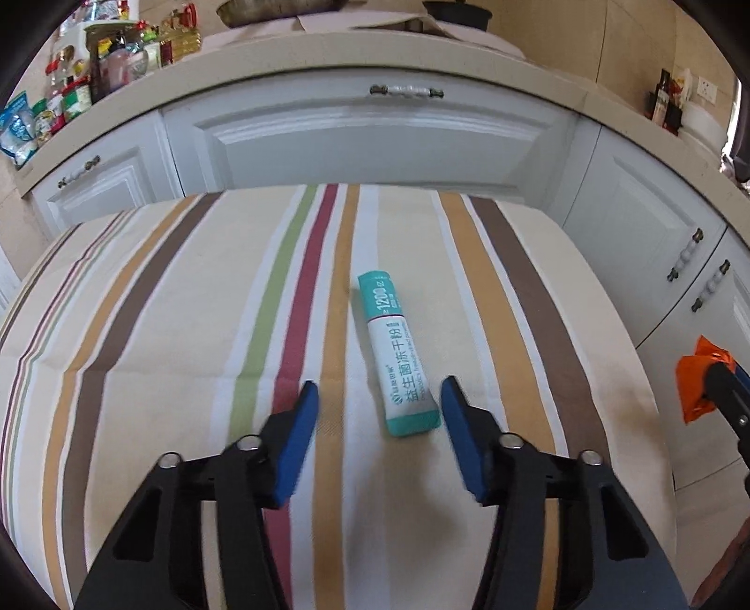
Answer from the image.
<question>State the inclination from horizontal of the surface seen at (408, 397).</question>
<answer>6 degrees</answer>
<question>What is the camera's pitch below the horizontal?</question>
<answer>48 degrees</answer>
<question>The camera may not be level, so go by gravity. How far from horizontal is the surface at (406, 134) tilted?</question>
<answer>89 degrees</answer>
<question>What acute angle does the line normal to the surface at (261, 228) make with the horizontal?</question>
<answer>90 degrees</answer>
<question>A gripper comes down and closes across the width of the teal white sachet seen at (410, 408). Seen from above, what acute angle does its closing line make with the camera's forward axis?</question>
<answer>77 degrees</answer>
